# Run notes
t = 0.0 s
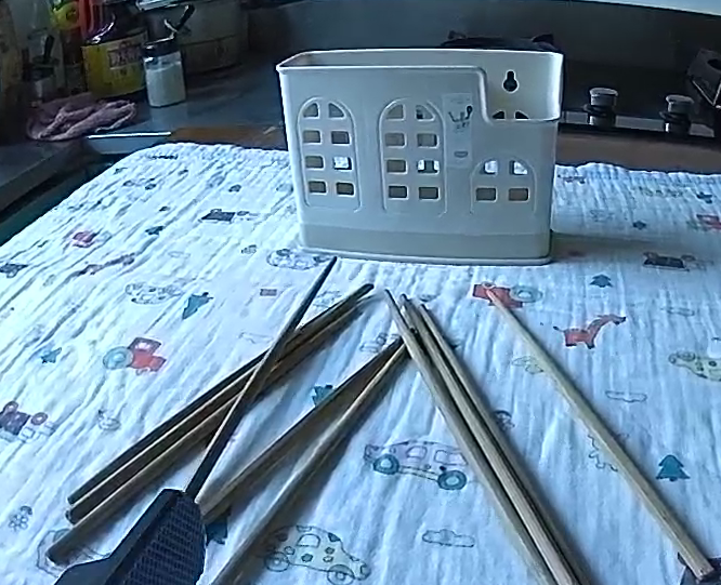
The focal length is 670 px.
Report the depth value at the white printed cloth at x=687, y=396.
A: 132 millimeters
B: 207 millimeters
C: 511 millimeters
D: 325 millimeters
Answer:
D: 325 millimeters
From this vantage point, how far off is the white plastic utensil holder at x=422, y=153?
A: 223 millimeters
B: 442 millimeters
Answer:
B: 442 millimeters
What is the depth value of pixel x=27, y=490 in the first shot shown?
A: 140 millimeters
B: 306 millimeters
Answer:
B: 306 millimeters
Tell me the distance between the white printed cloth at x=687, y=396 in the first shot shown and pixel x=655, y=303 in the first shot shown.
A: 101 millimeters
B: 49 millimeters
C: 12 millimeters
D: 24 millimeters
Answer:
A: 101 millimeters
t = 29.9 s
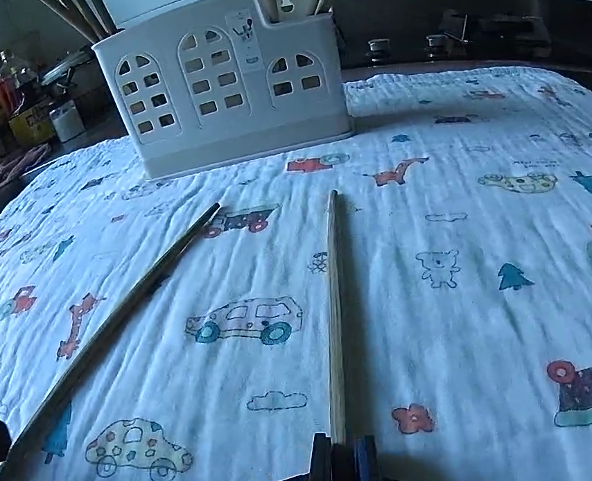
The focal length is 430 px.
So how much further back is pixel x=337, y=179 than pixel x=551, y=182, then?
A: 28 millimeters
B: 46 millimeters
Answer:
B: 46 millimeters
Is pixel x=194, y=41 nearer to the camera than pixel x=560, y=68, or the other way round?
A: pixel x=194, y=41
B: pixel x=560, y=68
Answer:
A: pixel x=194, y=41
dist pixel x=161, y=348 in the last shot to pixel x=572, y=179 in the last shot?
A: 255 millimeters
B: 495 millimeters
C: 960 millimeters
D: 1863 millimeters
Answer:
A: 255 millimeters
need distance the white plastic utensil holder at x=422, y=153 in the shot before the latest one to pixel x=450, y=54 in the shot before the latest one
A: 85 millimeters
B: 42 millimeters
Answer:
A: 85 millimeters
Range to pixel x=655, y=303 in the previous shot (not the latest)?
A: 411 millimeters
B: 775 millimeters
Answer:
A: 411 millimeters
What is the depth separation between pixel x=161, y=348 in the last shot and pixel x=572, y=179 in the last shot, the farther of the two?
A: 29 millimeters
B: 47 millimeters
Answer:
B: 47 millimeters
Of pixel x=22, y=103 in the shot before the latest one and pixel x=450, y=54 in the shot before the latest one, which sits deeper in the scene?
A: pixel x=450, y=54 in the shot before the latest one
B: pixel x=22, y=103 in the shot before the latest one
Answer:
B: pixel x=22, y=103 in the shot before the latest one
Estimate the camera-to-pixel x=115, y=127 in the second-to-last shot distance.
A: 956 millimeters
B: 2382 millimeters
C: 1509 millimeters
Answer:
A: 956 millimeters
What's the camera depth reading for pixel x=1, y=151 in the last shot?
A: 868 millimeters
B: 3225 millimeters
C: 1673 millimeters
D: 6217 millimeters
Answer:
A: 868 millimeters
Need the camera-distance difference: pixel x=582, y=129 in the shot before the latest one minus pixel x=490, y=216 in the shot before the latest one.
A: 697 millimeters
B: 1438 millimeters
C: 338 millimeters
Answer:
C: 338 millimeters
